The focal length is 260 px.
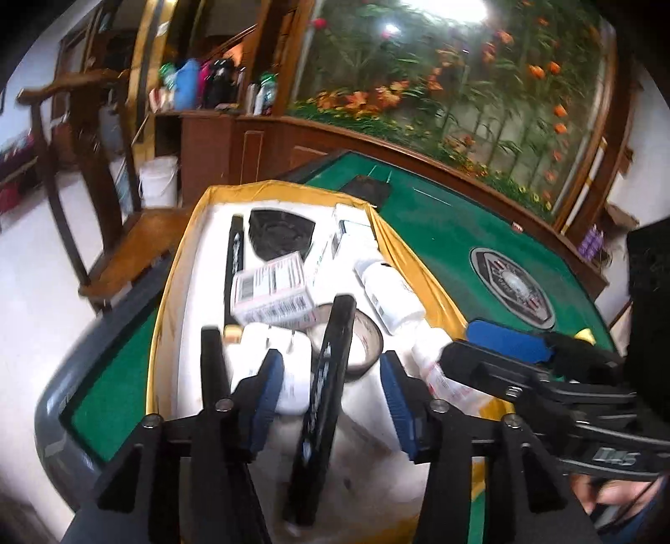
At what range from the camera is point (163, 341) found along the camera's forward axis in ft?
0.349

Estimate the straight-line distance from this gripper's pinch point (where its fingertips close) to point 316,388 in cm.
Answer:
1.9

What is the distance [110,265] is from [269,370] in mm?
674

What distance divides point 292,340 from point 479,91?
1.520 metres

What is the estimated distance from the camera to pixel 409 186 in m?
0.555

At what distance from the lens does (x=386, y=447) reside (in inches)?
4.98

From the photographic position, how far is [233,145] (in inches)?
47.07

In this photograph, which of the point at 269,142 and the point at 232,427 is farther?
the point at 269,142

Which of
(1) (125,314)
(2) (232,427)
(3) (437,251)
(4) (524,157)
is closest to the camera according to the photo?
(2) (232,427)

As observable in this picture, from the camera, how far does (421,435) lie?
67mm

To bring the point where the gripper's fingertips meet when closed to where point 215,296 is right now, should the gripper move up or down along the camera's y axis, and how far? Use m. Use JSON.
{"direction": "up", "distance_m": 0.029}

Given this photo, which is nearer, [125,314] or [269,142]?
[125,314]

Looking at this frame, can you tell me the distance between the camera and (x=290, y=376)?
122mm

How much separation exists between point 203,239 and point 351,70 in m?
1.387

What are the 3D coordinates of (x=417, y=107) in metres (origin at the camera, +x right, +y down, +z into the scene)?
(0.448, -0.945, 1.044)

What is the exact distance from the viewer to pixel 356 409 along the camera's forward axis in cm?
14.0

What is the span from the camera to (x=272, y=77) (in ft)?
3.517

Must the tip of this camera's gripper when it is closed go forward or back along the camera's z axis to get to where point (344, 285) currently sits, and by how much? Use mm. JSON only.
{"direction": "forward", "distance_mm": 91}

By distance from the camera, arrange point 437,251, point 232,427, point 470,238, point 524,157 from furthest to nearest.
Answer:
point 524,157 → point 470,238 → point 437,251 → point 232,427

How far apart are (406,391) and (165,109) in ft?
6.400

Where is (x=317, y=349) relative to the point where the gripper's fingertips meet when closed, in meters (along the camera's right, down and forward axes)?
(-0.008, 0.000, 0.012)

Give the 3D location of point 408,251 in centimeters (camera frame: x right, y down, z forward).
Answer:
(7.0, -3.4, 22.5)

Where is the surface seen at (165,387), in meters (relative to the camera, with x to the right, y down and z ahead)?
(-0.080, 0.048, 0.099)

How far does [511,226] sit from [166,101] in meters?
1.992

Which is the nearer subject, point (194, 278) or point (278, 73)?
point (194, 278)

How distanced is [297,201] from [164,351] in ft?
0.668

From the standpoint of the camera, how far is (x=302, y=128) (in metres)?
1.191
